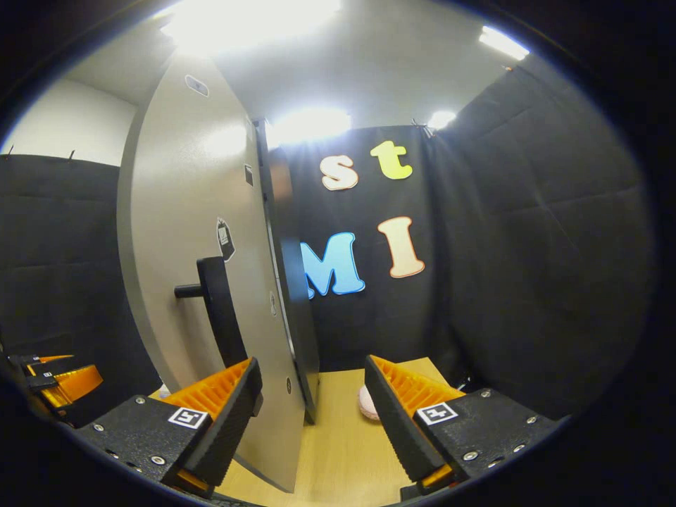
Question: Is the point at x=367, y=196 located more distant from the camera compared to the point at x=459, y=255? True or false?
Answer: True

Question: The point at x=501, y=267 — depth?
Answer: 71.2 cm

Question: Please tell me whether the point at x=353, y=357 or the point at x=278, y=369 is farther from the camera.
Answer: The point at x=353, y=357

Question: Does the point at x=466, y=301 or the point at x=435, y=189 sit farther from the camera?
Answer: The point at x=435, y=189

